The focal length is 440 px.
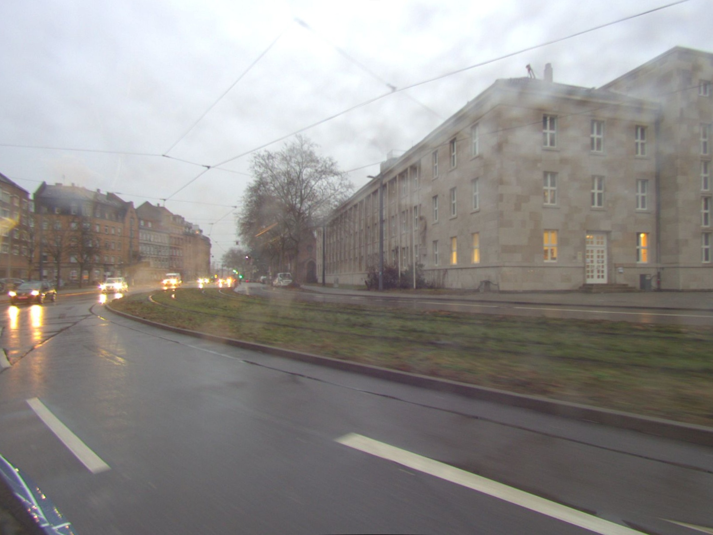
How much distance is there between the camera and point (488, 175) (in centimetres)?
2726

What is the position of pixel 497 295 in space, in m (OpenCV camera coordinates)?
(8.47, 1.62, 26.23)

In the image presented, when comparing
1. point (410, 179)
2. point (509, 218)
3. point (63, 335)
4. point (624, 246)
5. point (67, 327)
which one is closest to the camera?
point (63, 335)

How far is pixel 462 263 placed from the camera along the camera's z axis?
30765 millimetres

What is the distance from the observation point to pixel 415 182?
41.2 meters

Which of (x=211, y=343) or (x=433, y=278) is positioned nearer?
(x=211, y=343)

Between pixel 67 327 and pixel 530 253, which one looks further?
pixel 530 253

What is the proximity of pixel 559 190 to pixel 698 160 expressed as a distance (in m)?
10.0

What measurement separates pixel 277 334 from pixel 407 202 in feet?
106

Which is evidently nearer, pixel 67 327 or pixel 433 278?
pixel 67 327

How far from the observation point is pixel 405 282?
33.8 metres

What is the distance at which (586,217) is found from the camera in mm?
27604

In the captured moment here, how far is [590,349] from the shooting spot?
7793 millimetres

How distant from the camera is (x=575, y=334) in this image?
9.95m

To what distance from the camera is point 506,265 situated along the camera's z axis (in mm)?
25977

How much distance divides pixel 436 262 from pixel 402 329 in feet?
80.9

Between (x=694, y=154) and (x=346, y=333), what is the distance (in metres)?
29.4

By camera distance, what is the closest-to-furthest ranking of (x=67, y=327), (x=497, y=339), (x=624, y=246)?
1. (x=497, y=339)
2. (x=67, y=327)
3. (x=624, y=246)

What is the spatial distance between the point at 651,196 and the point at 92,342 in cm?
3235

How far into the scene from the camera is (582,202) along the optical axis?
27.5 m

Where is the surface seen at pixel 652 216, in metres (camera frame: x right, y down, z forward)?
(19.80, -3.32, 28.82)

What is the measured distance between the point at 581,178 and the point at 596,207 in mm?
2113

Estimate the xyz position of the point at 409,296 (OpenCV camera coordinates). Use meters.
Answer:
(3.53, 1.83, 29.15)
